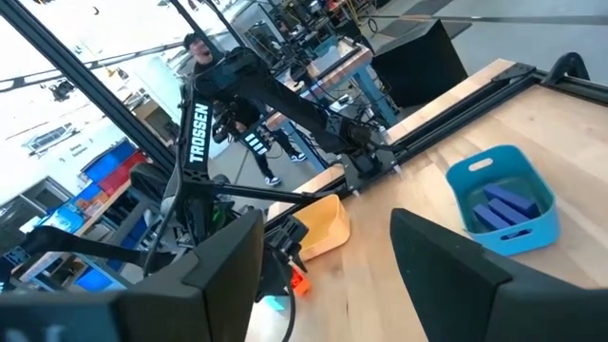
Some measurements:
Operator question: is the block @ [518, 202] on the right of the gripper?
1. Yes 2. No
1
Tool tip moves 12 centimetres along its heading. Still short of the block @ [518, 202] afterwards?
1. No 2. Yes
2
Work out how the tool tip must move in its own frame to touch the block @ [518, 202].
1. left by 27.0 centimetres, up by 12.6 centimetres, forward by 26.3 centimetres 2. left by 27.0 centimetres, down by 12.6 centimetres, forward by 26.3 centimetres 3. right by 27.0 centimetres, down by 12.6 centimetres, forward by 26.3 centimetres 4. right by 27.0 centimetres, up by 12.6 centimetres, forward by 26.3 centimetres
3
